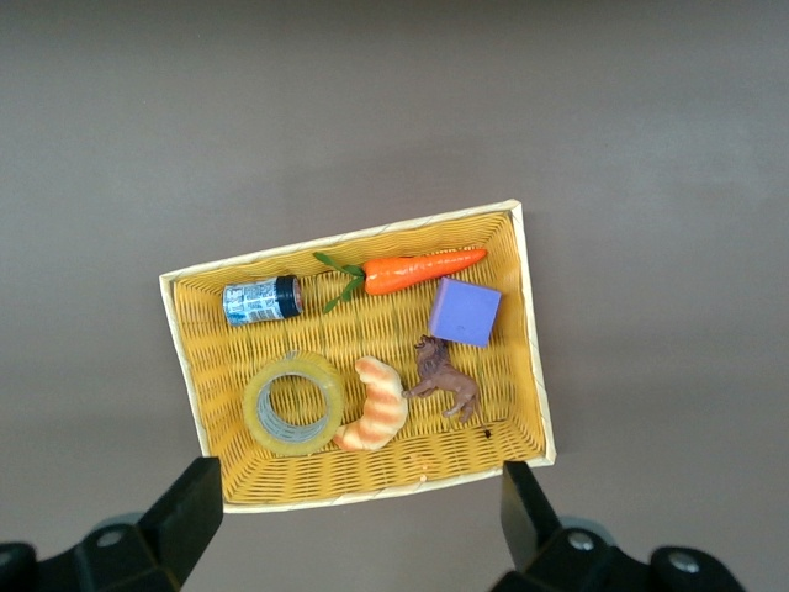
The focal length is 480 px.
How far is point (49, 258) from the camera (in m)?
0.565
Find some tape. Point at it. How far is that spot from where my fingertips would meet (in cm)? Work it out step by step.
Where the fingertips would meet: pixel (366, 471), depth ≈ 16.4 cm
Tape: pixel (286, 438), depth ≈ 53.8 cm
Ahead = object depth − fingertip depth = 53.8 − 16.4 = 37.4 cm
Right of the fingertips ≈ -11.4 cm
Down from the fingertips ≈ 9.9 cm
Total distance = √(ahead² + right² + down²) = √(37.4² + (-11.4)² + 9.9²) = 40.3 cm
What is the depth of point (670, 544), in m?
0.590
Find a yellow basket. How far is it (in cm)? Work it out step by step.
Pixel: (437, 450)
Edge pixels: (190, 401), (535, 331)
Size in pixels = √((535 − 190)² + (401 − 331)²) = 352 px
True size ≈ 38.4 cm
Depth = focal length × true size / size in pixels = 480 × 38.4 / 352 = 52.4 cm
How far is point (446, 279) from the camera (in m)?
0.513
